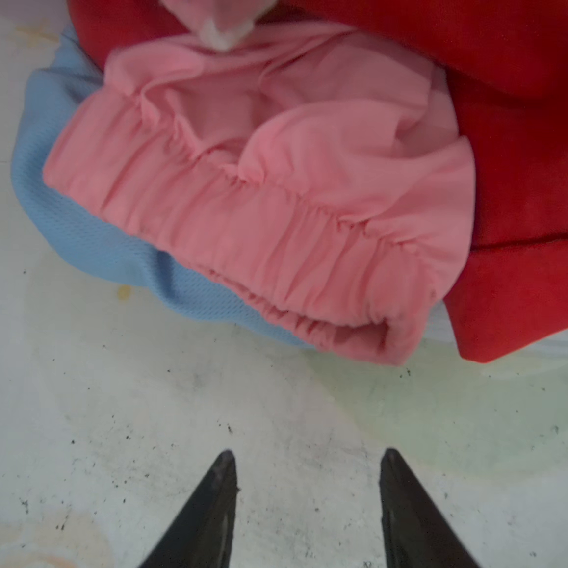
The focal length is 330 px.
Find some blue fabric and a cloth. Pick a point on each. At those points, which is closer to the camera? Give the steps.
Blue fabric: at (163, 276), depth ≈ 10.8 cm
Cloth: at (280, 158), depth ≈ 8.0 cm
Comparison: 8.0 < 10.8
Answer: cloth
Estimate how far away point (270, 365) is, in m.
0.15
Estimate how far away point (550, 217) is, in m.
0.10
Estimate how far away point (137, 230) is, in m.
0.07
